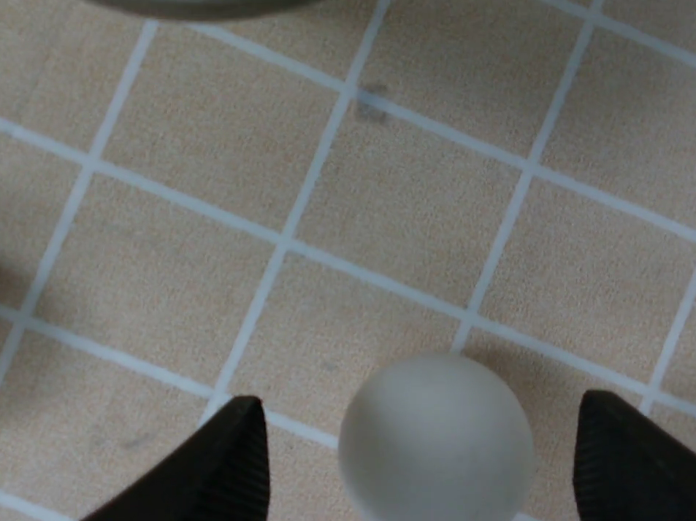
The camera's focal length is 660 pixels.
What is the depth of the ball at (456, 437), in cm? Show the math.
Real size ≈ 4.0 cm
Opposite edges: (339, 437), (531, 437)
Apparent size = 531 - 339 = 192 px
Distance = focal length · real size / apparent size = 660 · 4.0 / 192 = 13.8 cm
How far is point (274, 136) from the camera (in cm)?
15.7
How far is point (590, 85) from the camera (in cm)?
16.1
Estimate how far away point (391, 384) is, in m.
0.15
